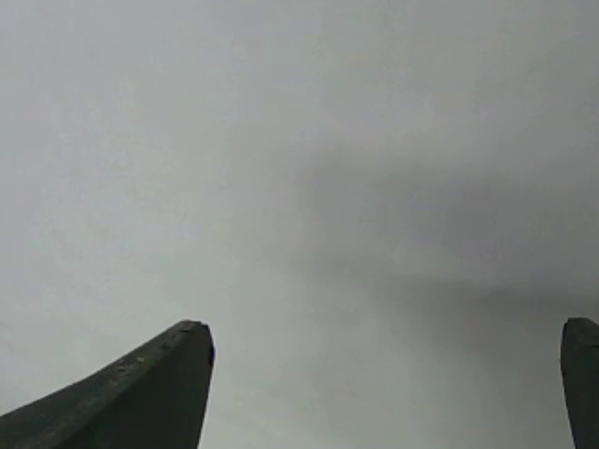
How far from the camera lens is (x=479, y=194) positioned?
162 millimetres

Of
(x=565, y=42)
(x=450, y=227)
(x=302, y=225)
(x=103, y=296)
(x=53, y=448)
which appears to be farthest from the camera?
(x=103, y=296)

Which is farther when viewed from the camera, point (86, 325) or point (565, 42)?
point (86, 325)

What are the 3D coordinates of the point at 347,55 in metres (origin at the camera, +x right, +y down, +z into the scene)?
(0.012, -0.041, 0.176)

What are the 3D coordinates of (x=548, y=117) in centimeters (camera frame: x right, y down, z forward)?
(5.3, -2.3, 14.7)

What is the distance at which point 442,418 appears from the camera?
0.187 metres

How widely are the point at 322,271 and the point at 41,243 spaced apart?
0.136 m

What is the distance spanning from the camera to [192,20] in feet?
0.673

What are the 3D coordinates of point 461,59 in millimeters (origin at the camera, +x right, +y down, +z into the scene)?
(36, -37, 156)

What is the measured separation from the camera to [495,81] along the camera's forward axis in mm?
152

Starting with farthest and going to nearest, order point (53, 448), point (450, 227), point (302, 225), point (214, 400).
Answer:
point (214, 400) → point (302, 225) → point (450, 227) → point (53, 448)

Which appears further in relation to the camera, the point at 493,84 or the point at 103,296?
the point at 103,296

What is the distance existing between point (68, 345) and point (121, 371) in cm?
19.1

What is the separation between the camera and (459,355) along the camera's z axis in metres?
0.178

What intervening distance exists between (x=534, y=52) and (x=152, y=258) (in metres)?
0.148

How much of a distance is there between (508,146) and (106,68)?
0.135m

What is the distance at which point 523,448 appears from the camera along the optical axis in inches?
6.79

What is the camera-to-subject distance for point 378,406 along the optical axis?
0.200m

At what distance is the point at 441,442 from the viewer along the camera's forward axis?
18.9 cm

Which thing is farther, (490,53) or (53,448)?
(490,53)

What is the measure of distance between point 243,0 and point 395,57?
4.8 cm

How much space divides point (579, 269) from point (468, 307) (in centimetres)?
3.1

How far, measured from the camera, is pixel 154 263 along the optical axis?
9.72 inches
